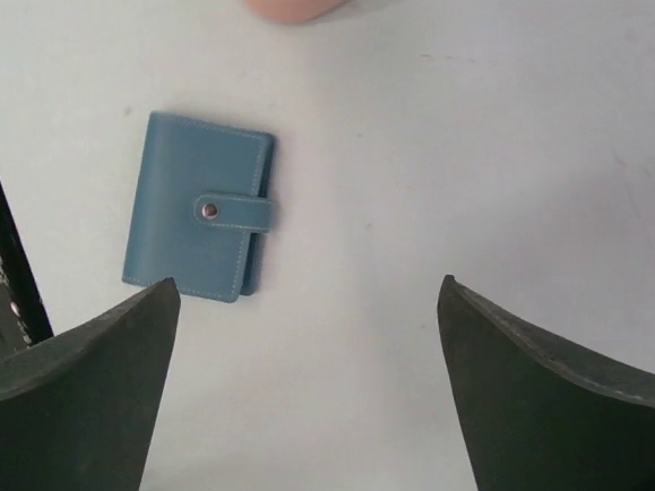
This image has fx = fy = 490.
For the blue card holder, the width is 82 mm.
